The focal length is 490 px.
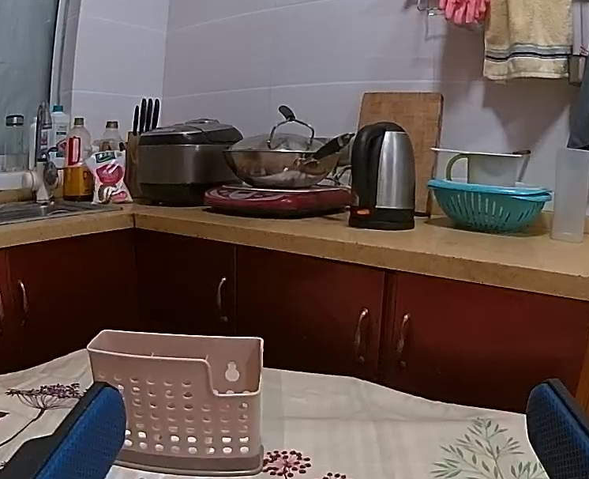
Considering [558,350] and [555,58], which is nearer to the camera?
[558,350]

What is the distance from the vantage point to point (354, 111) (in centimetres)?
149.6

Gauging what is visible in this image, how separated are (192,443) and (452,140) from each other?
1.136 m

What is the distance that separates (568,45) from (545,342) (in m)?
0.805

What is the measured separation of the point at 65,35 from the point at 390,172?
55.72 inches

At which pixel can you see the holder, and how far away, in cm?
(185, 405), 48.6 cm

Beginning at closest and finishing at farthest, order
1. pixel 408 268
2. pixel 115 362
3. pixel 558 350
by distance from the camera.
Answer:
1. pixel 115 362
2. pixel 558 350
3. pixel 408 268

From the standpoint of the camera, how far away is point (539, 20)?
1.053 m

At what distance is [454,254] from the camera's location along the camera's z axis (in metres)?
0.810

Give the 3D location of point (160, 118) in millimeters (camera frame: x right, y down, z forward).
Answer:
(-578, -515, 1996)

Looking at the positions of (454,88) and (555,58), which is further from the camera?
(454,88)

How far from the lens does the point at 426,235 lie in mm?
991

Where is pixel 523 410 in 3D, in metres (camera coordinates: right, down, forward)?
(0.404, 0.305, 0.762)

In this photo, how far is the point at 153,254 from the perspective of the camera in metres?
1.241

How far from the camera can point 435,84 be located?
4.395ft

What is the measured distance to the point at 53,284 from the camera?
107.4 centimetres

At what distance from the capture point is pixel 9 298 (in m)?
0.969

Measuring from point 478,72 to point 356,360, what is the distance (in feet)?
2.903
